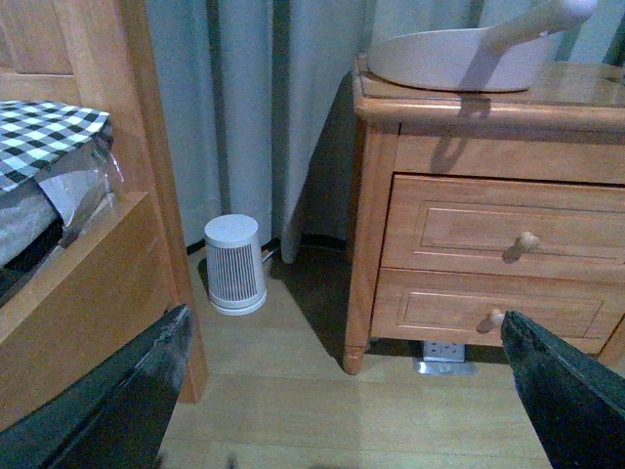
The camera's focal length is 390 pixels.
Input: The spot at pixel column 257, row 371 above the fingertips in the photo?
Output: no
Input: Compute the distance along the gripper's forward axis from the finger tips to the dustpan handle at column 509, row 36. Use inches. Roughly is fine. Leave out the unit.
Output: 14
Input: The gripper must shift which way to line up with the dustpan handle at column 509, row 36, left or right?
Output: right
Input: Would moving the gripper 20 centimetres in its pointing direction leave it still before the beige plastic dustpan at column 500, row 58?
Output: yes
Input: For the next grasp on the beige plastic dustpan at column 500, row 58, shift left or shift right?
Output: right
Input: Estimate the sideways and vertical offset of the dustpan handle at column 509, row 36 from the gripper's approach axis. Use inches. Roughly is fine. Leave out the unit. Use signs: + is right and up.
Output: [7, 2]
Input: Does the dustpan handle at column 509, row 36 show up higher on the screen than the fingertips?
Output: yes
